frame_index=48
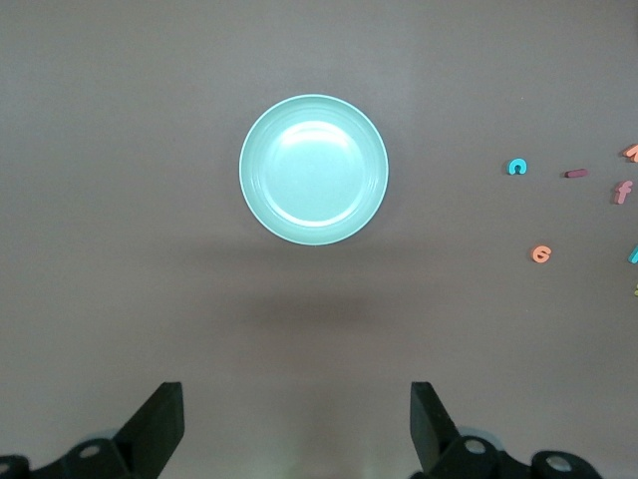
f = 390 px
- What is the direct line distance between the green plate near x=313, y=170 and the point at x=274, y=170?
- 0.053 meters
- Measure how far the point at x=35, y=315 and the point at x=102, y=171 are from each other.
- 0.247 meters
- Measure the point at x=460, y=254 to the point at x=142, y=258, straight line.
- 0.464 meters
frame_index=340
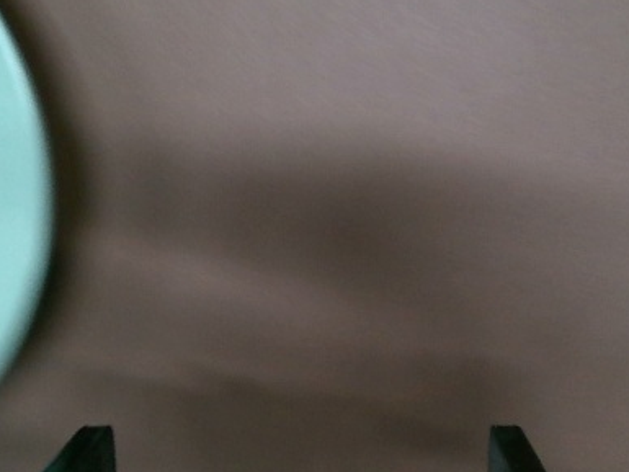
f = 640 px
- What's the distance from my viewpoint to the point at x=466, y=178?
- 0.195 meters
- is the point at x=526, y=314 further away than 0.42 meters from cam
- nope
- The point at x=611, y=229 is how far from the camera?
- 0.195 meters
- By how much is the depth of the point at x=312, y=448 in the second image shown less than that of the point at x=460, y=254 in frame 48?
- 0.346 meters
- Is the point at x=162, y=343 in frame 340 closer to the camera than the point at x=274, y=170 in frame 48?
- yep
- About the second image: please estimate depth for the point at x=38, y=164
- 0.176 meters
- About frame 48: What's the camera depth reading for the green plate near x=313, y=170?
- 0.532 meters
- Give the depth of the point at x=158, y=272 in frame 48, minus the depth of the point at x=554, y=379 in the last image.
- 0.357 meters
